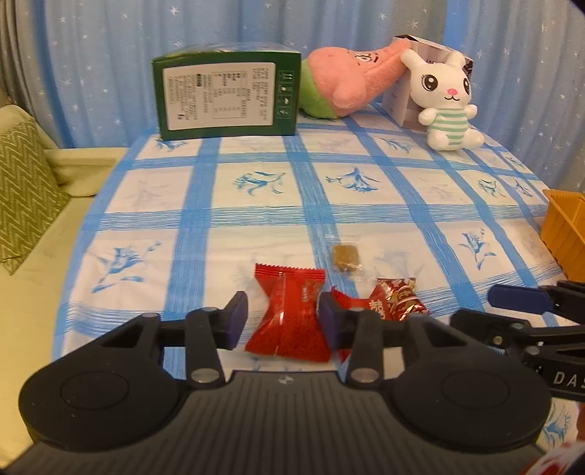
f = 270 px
### Is the point at (338, 259) more in the foreground than the point at (125, 49)?
A. Yes B. No
A

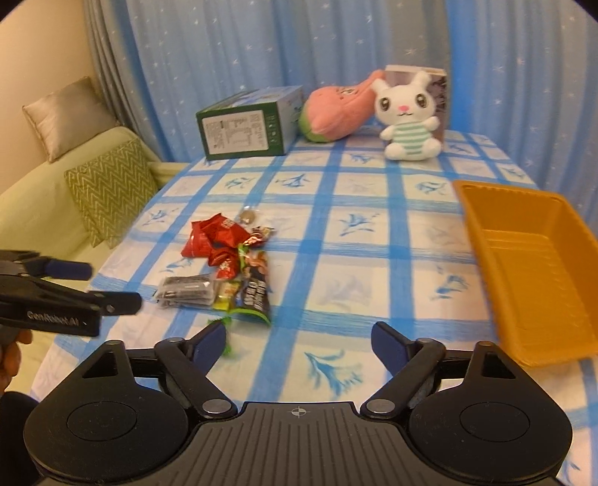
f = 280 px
### Is the point at (58, 303) more in the foreground than the point at (330, 310)?
A. Yes B. No
A

